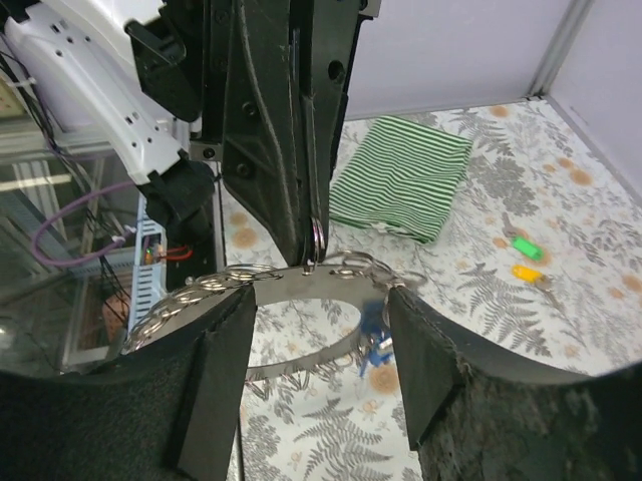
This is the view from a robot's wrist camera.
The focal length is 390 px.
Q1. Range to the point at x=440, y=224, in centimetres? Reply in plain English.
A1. It's 60.4 cm away.

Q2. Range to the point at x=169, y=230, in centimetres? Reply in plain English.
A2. It's 55.2 cm away.

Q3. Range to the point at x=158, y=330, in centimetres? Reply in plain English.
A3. It's 14.9 cm away.

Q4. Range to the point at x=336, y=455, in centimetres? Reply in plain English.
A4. It's 43.6 cm away.

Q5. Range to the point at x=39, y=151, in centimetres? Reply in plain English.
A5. It's 71.6 cm away.

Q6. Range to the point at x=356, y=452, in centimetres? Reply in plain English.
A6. It's 43.8 cm away.

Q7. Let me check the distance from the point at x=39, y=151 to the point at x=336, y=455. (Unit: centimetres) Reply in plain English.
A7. The distance is about 73.1 cm.

